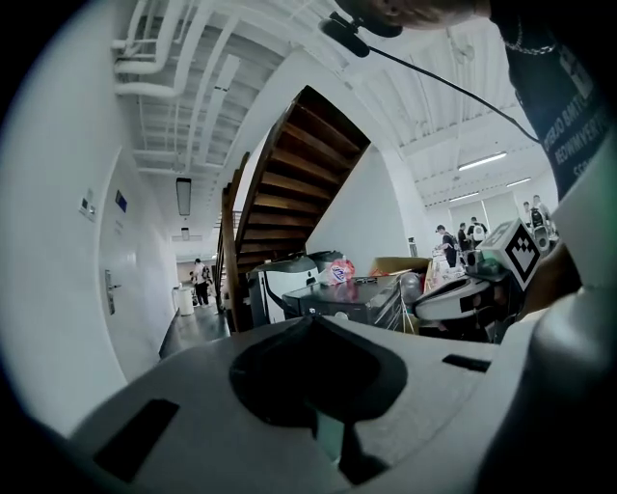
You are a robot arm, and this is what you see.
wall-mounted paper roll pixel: not found
the spot at pixel (345, 156) depth estimate (centimetres): 186
nearer the camera, the spot at pixel (409, 200) or the spot at pixel (329, 270): spot at pixel (329, 270)
